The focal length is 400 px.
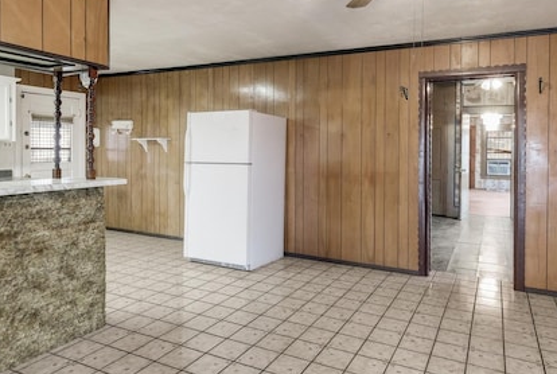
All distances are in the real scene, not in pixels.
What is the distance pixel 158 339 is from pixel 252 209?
1.76 meters

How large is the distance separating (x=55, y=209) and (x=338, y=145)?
288cm

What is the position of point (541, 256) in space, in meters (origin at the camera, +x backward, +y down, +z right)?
(-3.61, 0.64, 2.46)

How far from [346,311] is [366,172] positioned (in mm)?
1647

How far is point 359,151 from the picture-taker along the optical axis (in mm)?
4435

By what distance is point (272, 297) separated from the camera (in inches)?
144

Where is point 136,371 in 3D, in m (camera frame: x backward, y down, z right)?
(-2.54, 1.07, -0.82)

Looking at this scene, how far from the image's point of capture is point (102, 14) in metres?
2.85

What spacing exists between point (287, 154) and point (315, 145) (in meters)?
0.40

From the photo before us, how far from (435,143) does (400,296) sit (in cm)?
508

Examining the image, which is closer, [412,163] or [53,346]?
[53,346]

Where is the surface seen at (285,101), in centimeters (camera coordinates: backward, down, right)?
(-489, -107, 10)

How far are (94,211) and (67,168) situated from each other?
381cm

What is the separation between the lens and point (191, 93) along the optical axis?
561 cm

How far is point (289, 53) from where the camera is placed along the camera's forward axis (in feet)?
15.3

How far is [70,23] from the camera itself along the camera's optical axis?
104 inches

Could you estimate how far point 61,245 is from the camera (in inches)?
110

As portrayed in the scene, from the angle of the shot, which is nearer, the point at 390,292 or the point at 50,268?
the point at 50,268

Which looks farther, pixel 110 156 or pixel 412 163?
pixel 110 156

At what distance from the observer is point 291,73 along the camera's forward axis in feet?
15.8

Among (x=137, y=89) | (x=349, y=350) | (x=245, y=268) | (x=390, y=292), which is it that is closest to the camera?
(x=349, y=350)

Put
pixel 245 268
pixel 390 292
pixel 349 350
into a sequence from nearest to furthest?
pixel 349 350 < pixel 390 292 < pixel 245 268

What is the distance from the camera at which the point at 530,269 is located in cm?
366
